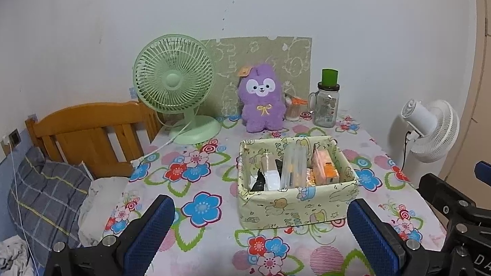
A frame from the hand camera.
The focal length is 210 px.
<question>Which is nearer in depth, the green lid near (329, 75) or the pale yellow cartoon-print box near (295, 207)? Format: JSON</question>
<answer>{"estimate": "pale yellow cartoon-print box"}</answer>
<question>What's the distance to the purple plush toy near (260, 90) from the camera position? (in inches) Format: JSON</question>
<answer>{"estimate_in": 24.8}</answer>
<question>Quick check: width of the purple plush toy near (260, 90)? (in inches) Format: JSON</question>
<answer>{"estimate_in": 4.8}</answer>
